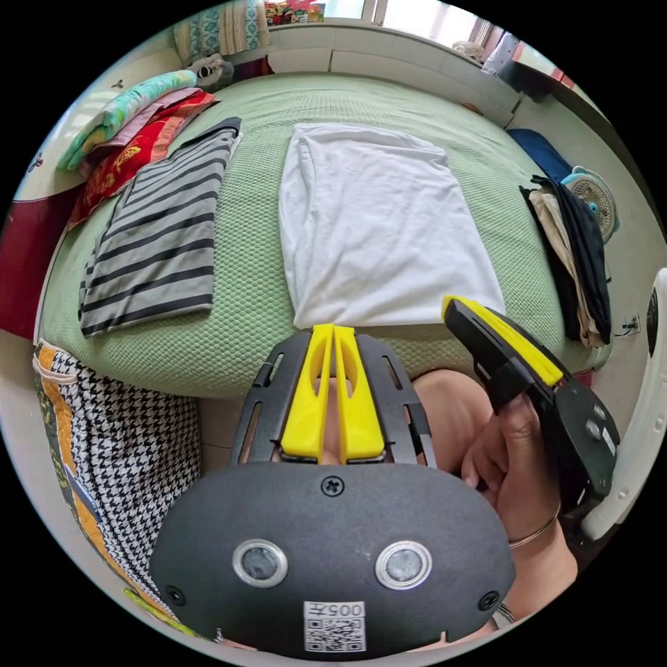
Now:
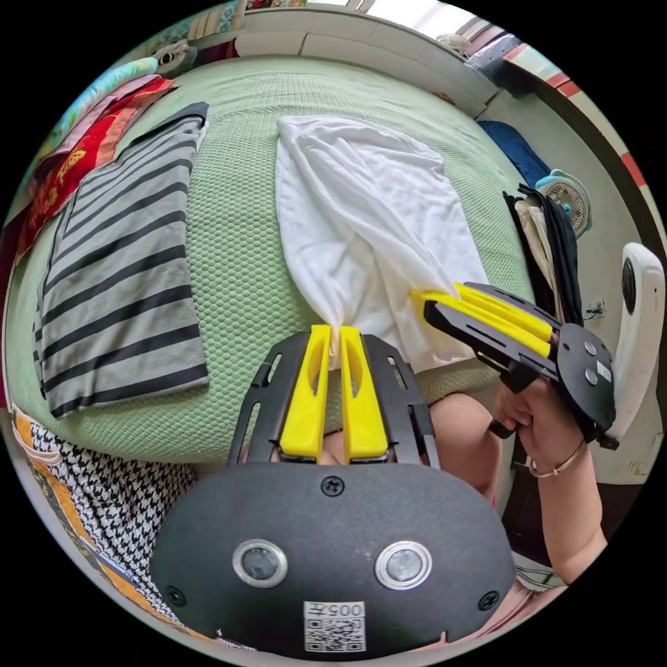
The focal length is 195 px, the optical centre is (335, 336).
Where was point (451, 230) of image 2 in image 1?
[447, 208]
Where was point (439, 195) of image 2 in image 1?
[436, 180]
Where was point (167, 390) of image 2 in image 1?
[179, 310]
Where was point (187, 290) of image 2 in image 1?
[211, 242]
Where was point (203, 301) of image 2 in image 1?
[221, 252]
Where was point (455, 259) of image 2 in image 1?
[447, 232]
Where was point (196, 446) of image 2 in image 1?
[190, 367]
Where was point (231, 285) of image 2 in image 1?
[242, 242]
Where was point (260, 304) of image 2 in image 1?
[260, 255]
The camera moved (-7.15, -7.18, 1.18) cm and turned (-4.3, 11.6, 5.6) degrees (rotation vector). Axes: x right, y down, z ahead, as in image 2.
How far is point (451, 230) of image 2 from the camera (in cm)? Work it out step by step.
Match in image 1: (447, 208)
Lens distortion: too large to triangulate
Depth by eye ≈ 24.3 cm
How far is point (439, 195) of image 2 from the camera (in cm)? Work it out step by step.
Match in image 1: (436, 180)
Lens distortion: too large to triangulate
Depth by eye ≈ 24.1 cm
